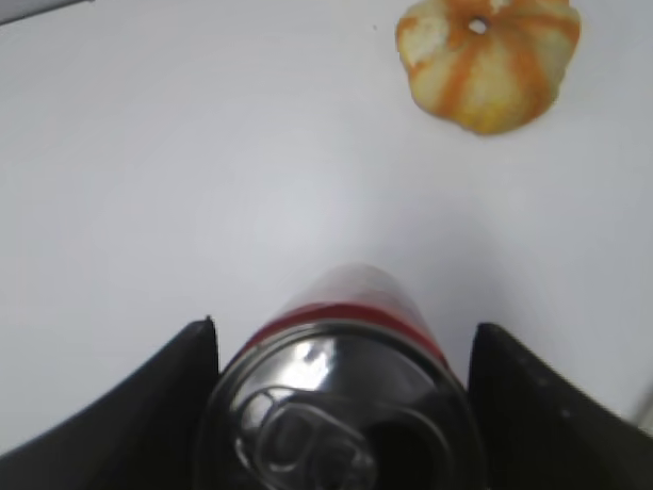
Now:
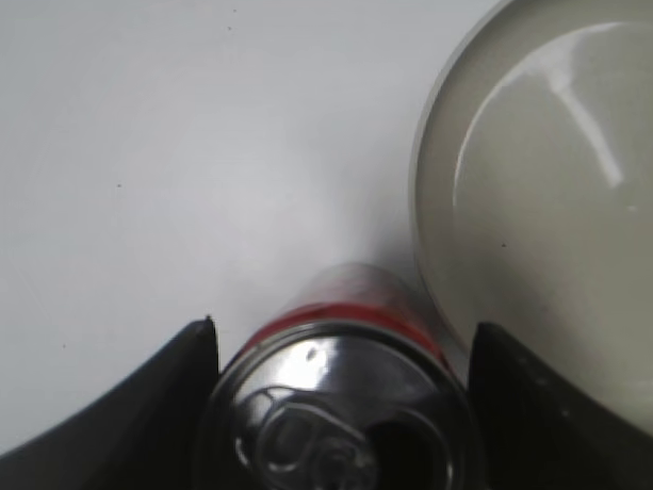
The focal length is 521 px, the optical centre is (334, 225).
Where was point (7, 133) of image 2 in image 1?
hidden
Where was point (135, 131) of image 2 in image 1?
hidden
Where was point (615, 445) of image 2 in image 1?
on the gripper
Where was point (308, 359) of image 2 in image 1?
moved
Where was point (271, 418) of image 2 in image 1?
moved
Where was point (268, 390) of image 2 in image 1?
moved
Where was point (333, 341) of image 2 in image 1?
moved
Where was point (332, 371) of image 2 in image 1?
moved
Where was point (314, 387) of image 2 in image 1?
moved
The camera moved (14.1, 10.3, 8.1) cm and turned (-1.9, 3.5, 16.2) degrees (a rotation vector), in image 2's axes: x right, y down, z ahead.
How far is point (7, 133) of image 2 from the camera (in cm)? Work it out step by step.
In image 1: hidden, so can't triangulate
Estimated depth: about 23.3 cm
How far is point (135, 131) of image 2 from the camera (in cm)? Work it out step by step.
In image 1: hidden, so can't triangulate
Estimated depth: about 23.0 cm
